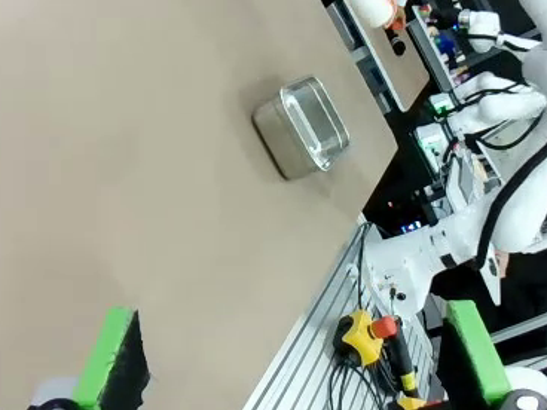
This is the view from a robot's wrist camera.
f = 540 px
the spot at pixel column 223, row 180–the worktop near column 36, row 101 distance (inches): 9.5
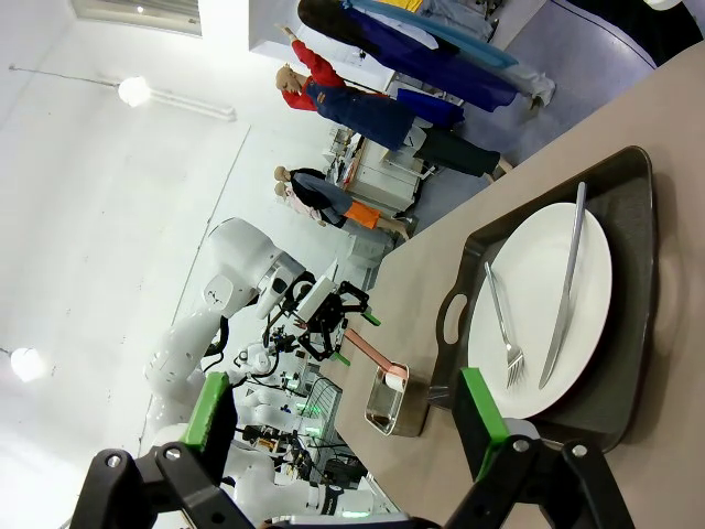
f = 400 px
the plate near column 539, row 310–the spot at pixel column 148, row 230 distance (inches): 200.0
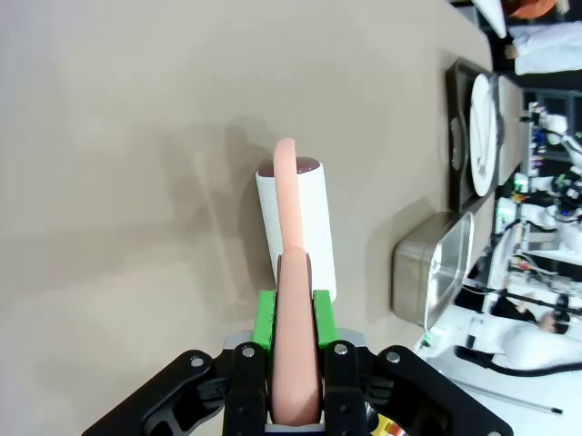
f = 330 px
the spot at pixel column 82, row 332–the roll near column 316, row 232 distance (inches): 5.9
